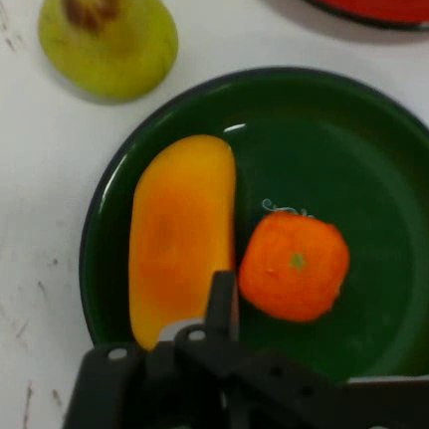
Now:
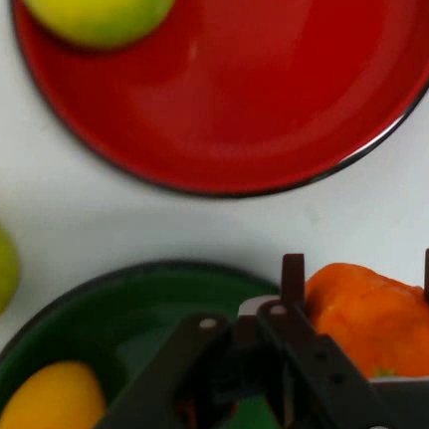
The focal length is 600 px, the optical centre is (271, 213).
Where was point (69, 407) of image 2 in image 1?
[209, 167]
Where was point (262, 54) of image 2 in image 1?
out of view
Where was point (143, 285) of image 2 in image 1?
[289, 87]
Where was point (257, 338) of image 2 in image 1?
on the gripper
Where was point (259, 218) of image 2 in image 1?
[395, 65]
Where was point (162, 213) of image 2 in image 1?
[308, 45]
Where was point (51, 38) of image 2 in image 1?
out of view
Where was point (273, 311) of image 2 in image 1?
on the gripper
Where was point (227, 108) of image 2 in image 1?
out of view
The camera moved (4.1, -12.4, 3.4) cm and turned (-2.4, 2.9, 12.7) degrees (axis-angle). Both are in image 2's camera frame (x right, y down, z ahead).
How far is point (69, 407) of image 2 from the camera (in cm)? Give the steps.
Same point in image 1: (209, 167)
Lens distortion: small
Without the rotation = (209, 167) rotated by (2.4, -2.9, -12.7) degrees = (167, 160)
Shift in y = 160 - 407 = -247 px
Pixels from centre = 160 - 213 = -53 px
Depth = (focal length × move down - pixels from centre × move ahead) / shift = (600 × (-12.4) - (-53) × 3.4) / (-247) = (-7440 - (-180.2)) / (-247) = -7259.8 / (-247) = 29.4 cm
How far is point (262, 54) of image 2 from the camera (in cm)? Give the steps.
Same point in image 1: out of view, so can't triangulate
Depth by eye ≈ 34.7 cm
